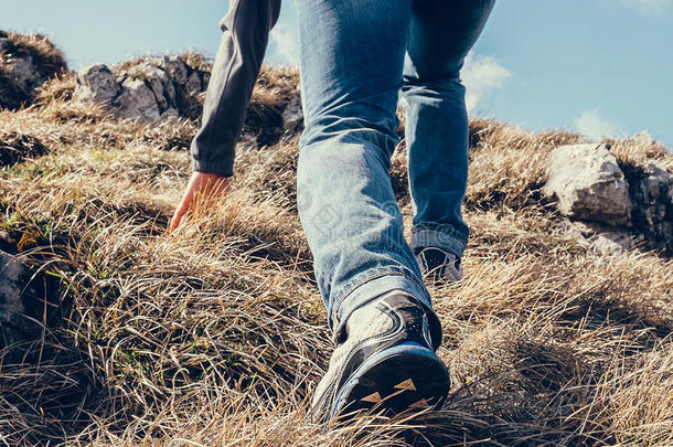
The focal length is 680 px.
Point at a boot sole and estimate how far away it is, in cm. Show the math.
Pixel: (395, 382)
Endpoints: (335, 398), (446, 369)
Apparent size = √((446 - 335)² + (398 - 369)²) = 115 px
Real size ≈ 10.8 cm
Distance = focal length × real size / apparent size = 680 × 10.8 / 115 = 63.9 cm
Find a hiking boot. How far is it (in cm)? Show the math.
Pixel: (384, 361)
Endpoints: (313, 419), (436, 317)
Apparent size = √((436 - 313)² + (419 - 317)²) = 160 px
Real size ≈ 15.2 cm
Distance = focal length × real size / apparent size = 680 × 15.2 / 160 = 64.6 cm
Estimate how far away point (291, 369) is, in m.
0.91
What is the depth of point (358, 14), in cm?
77.9
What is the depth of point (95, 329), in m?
0.93
